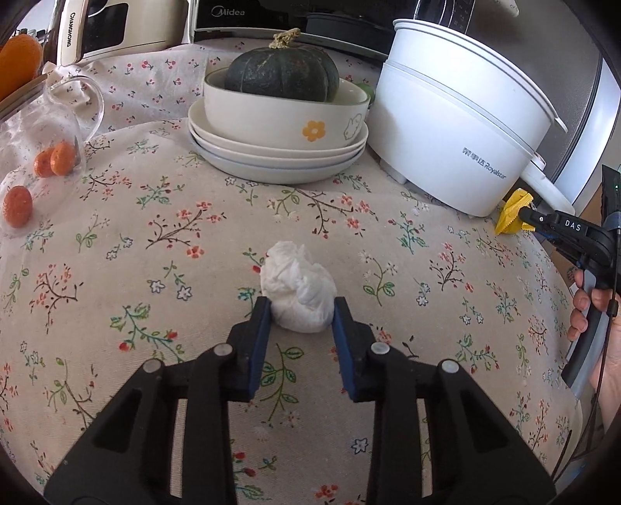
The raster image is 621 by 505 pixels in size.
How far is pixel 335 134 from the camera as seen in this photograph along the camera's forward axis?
0.533ft

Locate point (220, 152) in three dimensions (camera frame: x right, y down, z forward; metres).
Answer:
(-0.060, -0.069, 0.162)

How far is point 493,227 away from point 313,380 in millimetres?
299

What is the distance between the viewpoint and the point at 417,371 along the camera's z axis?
0.228ft

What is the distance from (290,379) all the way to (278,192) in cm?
13.4

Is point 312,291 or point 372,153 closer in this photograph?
point 312,291

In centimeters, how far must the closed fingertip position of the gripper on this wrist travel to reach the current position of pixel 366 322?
4.1

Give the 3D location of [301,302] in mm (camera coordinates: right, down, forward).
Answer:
(0, 27, 110)

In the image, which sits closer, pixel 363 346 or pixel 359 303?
pixel 363 346

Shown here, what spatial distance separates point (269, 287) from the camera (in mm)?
115

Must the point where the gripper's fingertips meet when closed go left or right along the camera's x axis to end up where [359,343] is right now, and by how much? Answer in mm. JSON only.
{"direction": "right", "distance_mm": 23}

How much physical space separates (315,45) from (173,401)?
16.23 inches

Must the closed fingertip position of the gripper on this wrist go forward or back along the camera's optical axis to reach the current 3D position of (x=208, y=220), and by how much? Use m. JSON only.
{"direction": "forward", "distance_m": 0.028}

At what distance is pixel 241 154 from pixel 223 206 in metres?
0.04

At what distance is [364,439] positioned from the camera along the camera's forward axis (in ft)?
0.29

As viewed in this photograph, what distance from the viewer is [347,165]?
0.19 meters

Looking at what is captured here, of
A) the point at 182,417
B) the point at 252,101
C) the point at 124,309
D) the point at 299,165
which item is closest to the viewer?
the point at 182,417

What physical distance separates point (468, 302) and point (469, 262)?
50 mm

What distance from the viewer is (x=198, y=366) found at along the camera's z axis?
67mm

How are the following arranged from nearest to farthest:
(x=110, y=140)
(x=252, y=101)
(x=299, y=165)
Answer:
(x=252, y=101)
(x=299, y=165)
(x=110, y=140)

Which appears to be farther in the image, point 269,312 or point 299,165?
point 299,165

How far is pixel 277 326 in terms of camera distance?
12.2cm

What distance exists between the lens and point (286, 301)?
113 mm

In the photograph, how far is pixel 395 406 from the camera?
51mm

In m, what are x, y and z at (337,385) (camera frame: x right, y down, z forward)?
(0.019, 0.072, 0.107)

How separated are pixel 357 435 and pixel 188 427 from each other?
0.289 ft

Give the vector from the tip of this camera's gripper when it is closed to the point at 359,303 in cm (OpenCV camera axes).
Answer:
(3.6, 0.1, 0.9)
